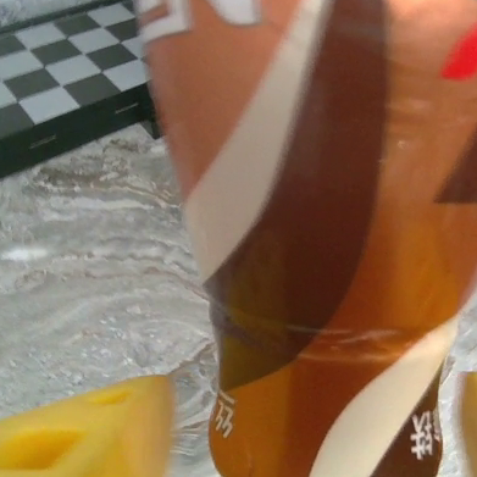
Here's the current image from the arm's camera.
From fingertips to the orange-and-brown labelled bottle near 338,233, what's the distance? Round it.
Approx. 5 centimeters
